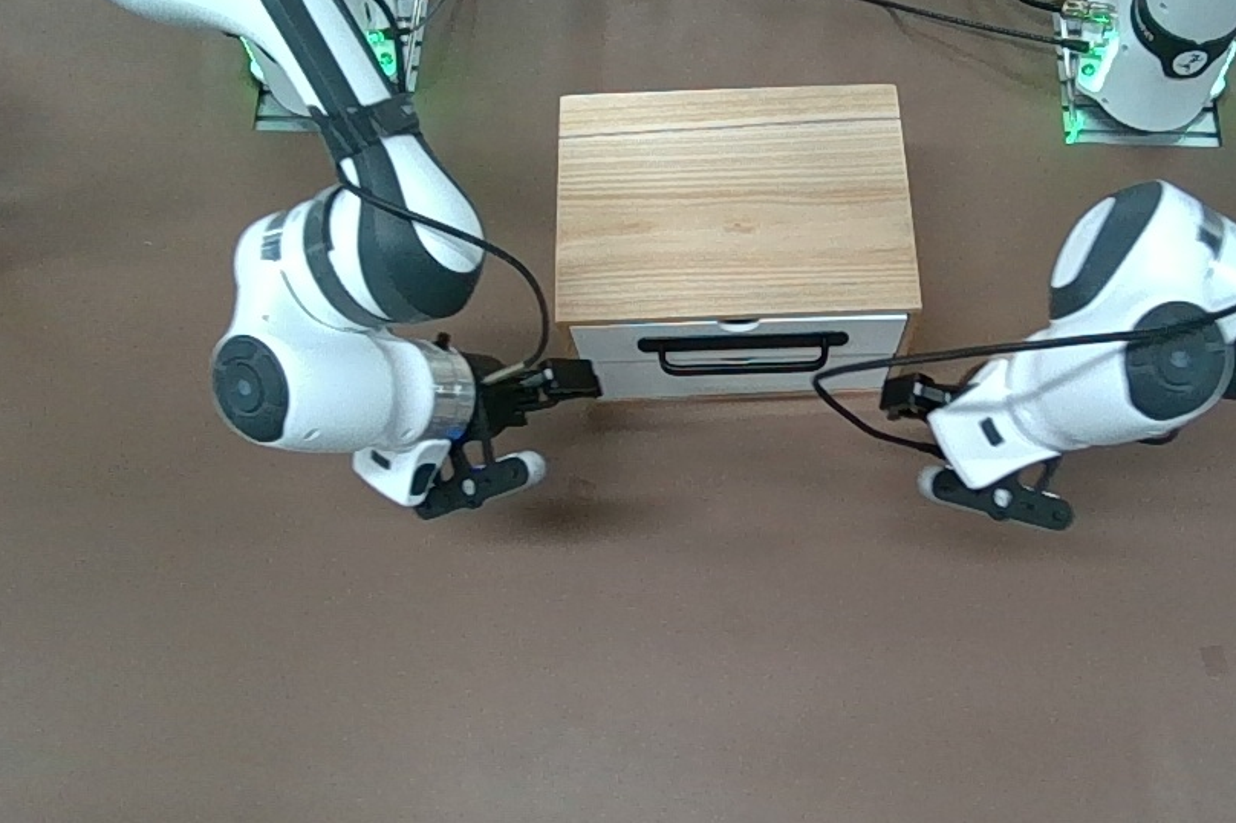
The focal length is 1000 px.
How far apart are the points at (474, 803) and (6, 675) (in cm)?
51.7
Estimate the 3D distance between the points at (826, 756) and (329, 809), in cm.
50.3
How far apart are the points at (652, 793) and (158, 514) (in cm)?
62.6
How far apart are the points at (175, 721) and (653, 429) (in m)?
0.585
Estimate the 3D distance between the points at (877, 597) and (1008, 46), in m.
0.757
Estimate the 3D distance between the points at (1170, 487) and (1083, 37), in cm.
59.6
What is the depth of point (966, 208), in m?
1.229
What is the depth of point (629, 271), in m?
0.956
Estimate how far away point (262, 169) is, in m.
1.250
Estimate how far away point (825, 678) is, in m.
1.045
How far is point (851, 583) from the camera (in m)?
1.077
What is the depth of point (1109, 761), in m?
1.014
